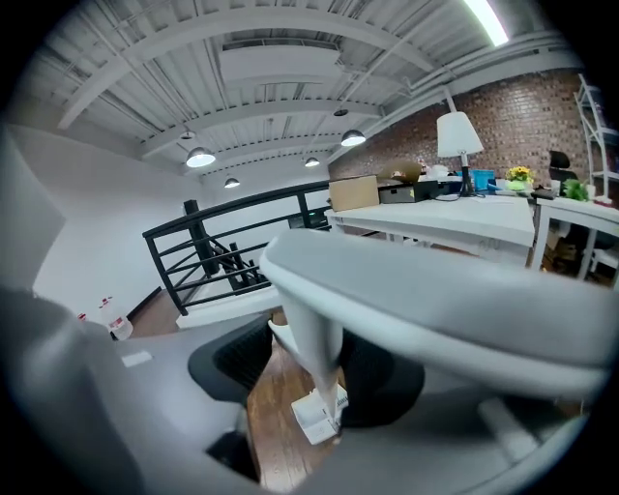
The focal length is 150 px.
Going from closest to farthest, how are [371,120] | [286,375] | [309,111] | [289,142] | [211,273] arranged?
[286,375] → [211,273] → [309,111] → [371,120] → [289,142]

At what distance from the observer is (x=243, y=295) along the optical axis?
4.641 feet

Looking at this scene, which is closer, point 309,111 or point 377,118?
point 309,111

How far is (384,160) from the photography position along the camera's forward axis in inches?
136.64

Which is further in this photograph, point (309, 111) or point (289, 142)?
point (289, 142)

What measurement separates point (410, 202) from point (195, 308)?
1.97 m

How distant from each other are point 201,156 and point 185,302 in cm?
223.7

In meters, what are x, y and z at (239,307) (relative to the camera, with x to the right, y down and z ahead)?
(-0.628, 0.599, 1.248)

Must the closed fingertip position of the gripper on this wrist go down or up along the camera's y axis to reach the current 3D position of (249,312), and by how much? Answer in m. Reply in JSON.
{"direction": "down", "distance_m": 0.596}

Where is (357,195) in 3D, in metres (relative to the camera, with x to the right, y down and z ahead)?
(0.244, -0.232, 0.651)

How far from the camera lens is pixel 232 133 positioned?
299.6 cm

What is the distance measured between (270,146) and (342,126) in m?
2.43

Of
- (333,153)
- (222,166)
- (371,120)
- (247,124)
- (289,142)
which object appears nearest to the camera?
(247,124)

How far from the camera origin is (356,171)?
4.83 meters

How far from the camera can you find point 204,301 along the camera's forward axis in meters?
1.20

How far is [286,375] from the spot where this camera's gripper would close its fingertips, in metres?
0.88

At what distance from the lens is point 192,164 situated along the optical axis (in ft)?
6.68

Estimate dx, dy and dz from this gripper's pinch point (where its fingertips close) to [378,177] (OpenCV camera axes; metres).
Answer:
(0.346, -0.368, 0.499)

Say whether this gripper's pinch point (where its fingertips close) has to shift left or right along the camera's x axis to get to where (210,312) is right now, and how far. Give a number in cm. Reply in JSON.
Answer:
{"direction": "left", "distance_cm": 92.4}

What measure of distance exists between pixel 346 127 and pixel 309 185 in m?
4.55

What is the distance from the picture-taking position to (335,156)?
216.46 inches

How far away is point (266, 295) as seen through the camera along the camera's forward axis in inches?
52.66

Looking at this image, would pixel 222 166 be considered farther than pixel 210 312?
Yes

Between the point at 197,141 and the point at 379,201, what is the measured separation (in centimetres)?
438.8

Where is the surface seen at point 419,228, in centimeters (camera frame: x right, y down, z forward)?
(28.8, -4.1, 31.5)

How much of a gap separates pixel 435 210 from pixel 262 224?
3.746 feet

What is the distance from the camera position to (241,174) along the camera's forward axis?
5.39 metres
